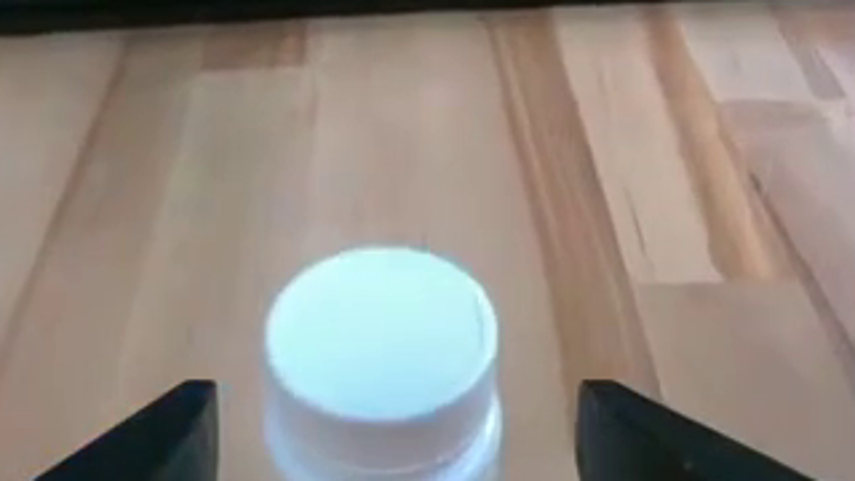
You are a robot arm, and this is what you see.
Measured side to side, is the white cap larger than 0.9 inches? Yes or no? Yes.
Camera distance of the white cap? About 5.2 inches.
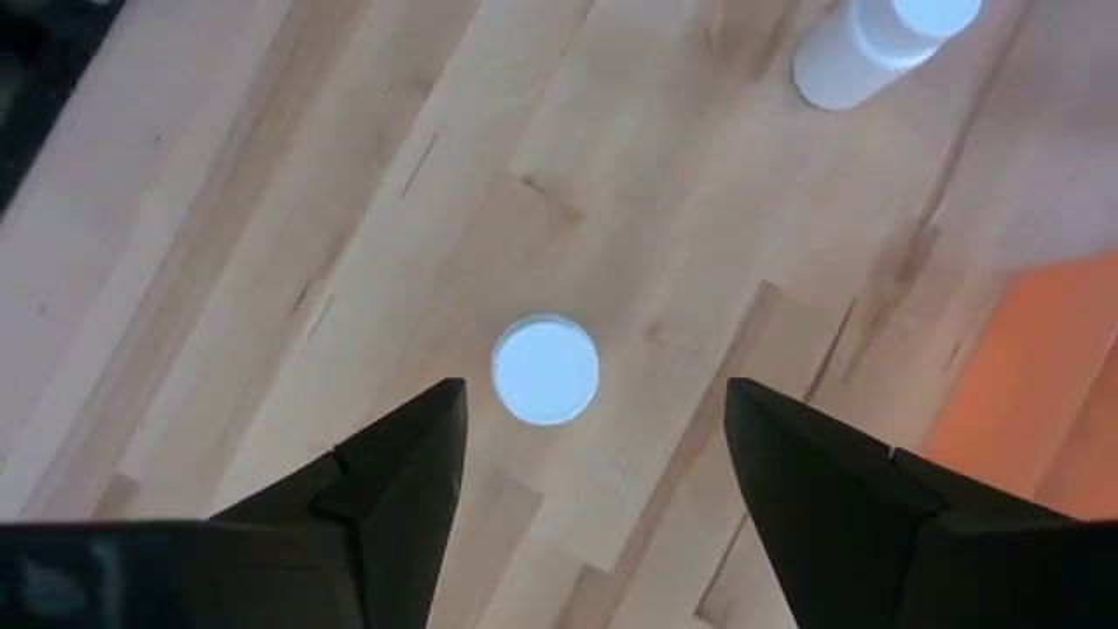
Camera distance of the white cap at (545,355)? About 7.7 inches.
